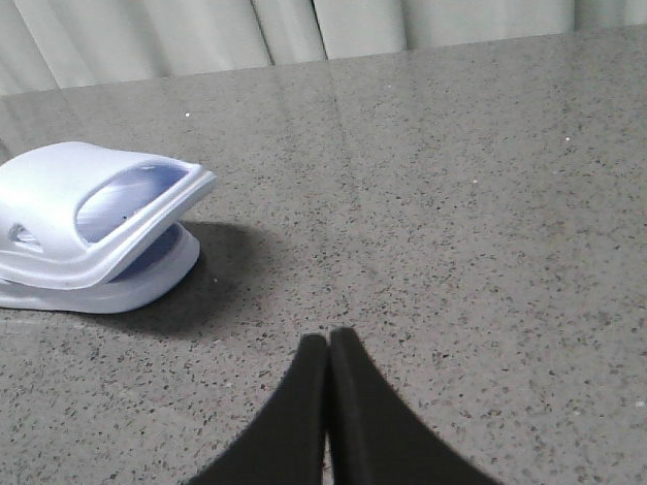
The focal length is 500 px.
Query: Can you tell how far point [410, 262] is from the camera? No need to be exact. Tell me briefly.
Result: 294 millimeters or so.
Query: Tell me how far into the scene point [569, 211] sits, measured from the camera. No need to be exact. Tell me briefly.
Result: Somewhere near 295 millimeters.
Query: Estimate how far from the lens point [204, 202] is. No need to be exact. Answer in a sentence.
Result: Its depth is about 405 millimeters.
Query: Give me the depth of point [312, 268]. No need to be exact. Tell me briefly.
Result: Somewhere near 310 millimeters.
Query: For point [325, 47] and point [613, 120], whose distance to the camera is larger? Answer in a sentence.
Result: I think point [325, 47].
